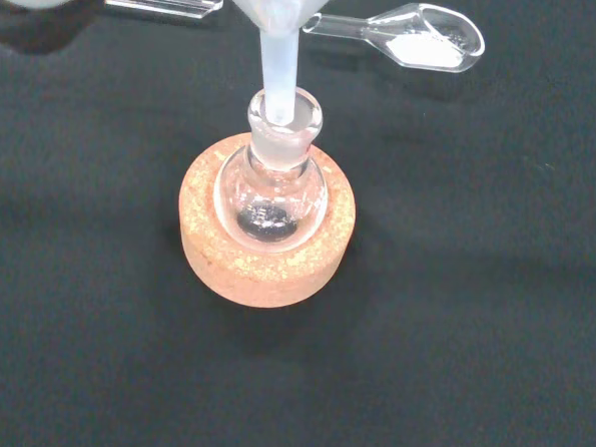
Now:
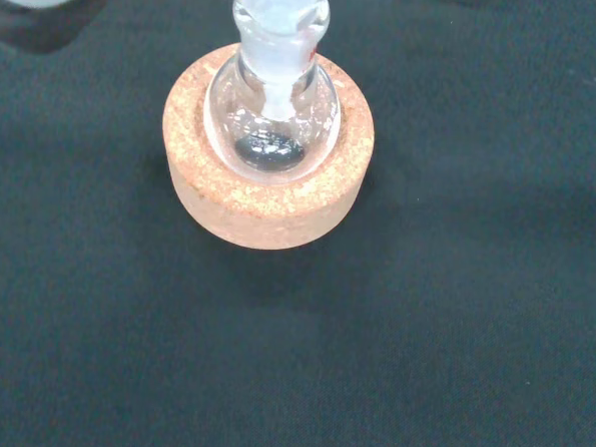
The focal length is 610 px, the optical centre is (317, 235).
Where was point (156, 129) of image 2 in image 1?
[170, 201]
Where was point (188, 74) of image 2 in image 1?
[201, 159]
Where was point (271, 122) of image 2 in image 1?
[271, 201]
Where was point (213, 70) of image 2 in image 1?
[222, 156]
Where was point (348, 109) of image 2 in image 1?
[334, 191]
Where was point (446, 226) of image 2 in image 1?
[415, 290]
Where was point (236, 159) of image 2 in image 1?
[240, 231]
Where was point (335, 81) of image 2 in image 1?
[323, 168]
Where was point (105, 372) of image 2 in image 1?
[121, 412]
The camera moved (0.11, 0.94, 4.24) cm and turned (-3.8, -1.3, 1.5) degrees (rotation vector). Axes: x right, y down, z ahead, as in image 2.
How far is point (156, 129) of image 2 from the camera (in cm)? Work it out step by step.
Match in image 1: (170, 201)
Lens distortion: small
Corrected for the turn = (170, 201) rotated by (3.8, 1.3, -1.5) degrees = (182, 164)
Disparity in y = 164 - 129 = 35 px
Pixels from centre = 164 - 235 = -71 px
Depth = (focal length * move down - pixels from centre * move ahead) / disparity = (610 * 0.94 - (-71) * 4.24) / 35 = (573.4 - (-301.04)) / 35 = 874.44 / 35 = 25.0 cm
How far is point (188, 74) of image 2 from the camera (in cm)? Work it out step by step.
Match in image 1: (201, 159)
Lens distortion: small
Corrected for the turn = (201, 159) rotated by (3.8, 1.3, -1.5) degrees = (212, 121)
Disparity in y = 121 - 74 = 47 px
Pixels from centre = 121 - 235 = -114 px
Depth = (focal length * move down - pixels from centre * move ahead) / disparity = (610 * 0.94 - (-114) * 4.24) / 47 = (573.4 - (-483.36)) / 47 = 1056.76 / 47 = 22.5 cm
